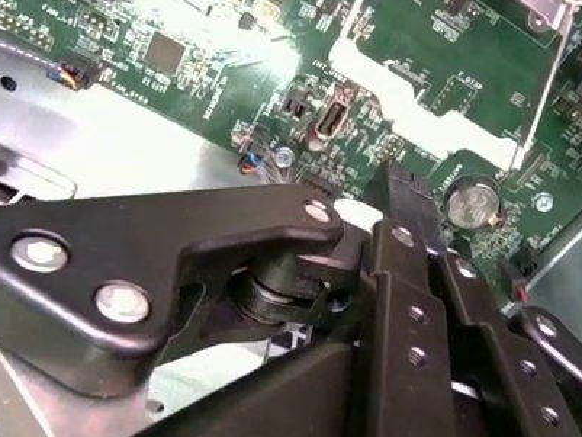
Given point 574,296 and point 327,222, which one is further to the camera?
point 574,296

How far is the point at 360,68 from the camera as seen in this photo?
0.147 metres

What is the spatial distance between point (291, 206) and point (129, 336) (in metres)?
0.051

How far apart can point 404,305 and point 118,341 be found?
0.046 meters

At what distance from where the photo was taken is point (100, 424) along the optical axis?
0.226 ft

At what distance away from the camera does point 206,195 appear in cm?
10.5

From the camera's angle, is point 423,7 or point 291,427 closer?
point 291,427

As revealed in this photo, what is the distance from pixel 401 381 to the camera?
7.5cm

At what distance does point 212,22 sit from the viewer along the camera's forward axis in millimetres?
194

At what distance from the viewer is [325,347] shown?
87mm

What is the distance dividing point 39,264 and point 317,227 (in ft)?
0.172

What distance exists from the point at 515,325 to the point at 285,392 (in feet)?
0.210

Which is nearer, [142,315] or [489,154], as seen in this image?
[142,315]

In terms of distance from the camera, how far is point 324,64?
0.648ft

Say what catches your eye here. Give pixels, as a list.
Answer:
- swung-open cpu cover [382, 67]

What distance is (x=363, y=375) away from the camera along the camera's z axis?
0.256ft

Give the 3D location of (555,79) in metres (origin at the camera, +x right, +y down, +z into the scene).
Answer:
(0.090, -0.048, 0.190)

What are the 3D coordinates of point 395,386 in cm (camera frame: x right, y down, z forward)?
(1.4, 2.2, 7.4)
